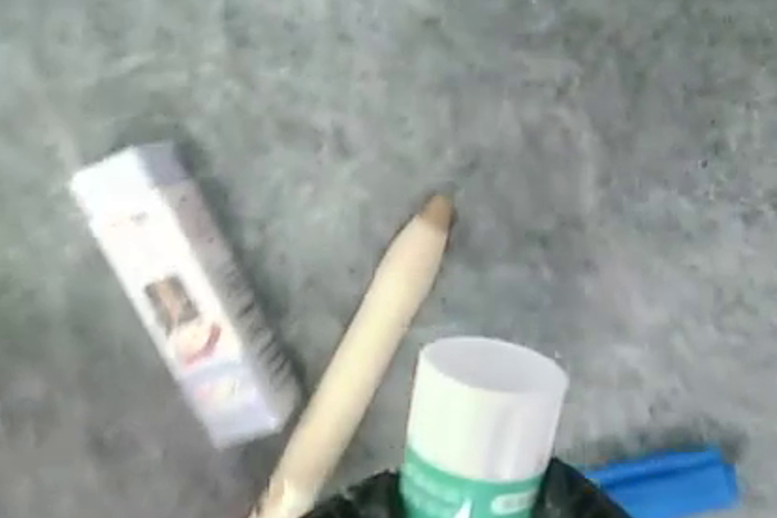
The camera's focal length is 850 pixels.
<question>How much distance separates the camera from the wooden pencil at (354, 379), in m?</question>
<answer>Along the camera's viewing axis, the wooden pencil at (354, 379) is 0.181 m out.</answer>
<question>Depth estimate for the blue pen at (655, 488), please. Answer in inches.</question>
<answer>Along the camera's viewing axis, the blue pen at (655, 488) is 7.2 in out.</answer>
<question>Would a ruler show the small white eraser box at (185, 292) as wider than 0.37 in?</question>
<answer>Yes</answer>
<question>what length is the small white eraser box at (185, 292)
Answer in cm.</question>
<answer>The real-world length of the small white eraser box at (185, 292) comes to approximately 6.1 cm.</answer>
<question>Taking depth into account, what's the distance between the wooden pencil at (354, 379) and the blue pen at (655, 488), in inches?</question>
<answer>The distance of the wooden pencil at (354, 379) from the blue pen at (655, 488) is about 2.7 in.</answer>
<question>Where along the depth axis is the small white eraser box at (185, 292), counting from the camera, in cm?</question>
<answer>The range from the camera to the small white eraser box at (185, 292) is 17.0 cm.</answer>
